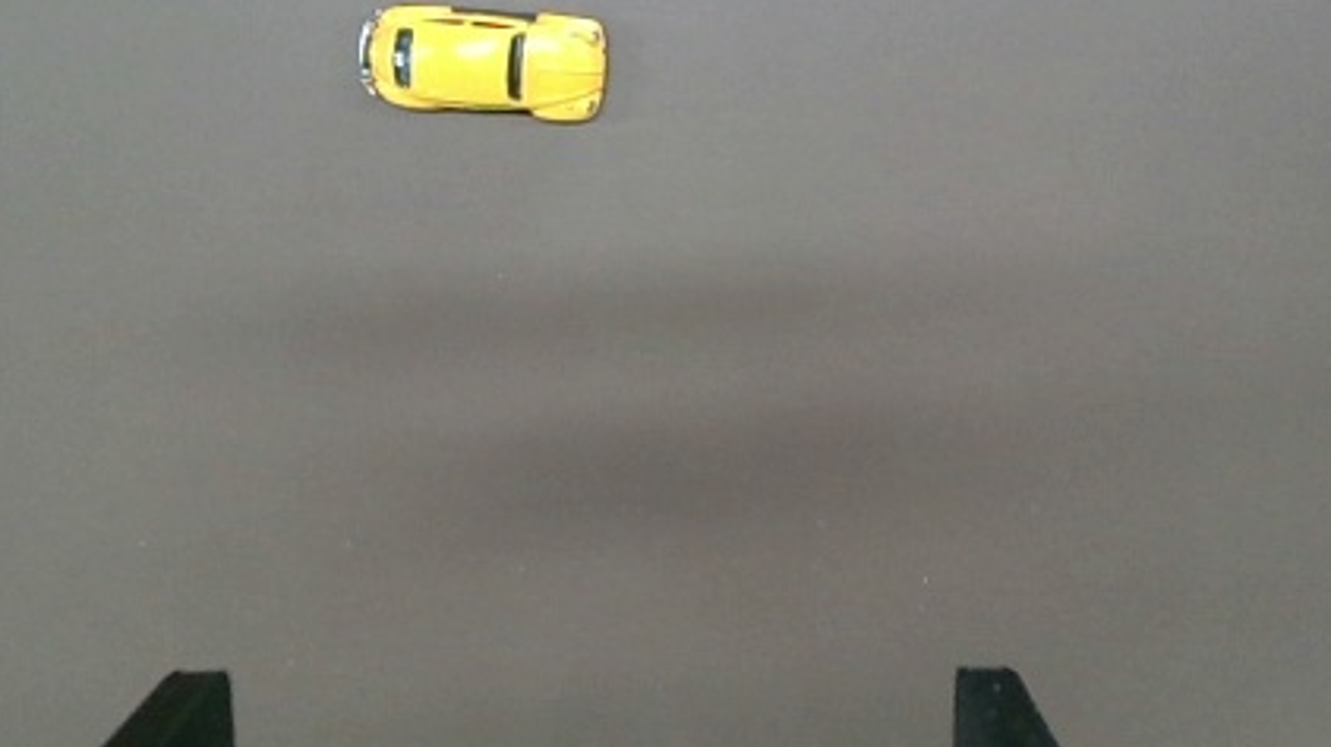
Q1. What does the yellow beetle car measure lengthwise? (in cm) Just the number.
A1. 11.1

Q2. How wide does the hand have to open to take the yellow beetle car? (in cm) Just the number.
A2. 4.4

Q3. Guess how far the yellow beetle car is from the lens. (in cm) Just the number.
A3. 54.4

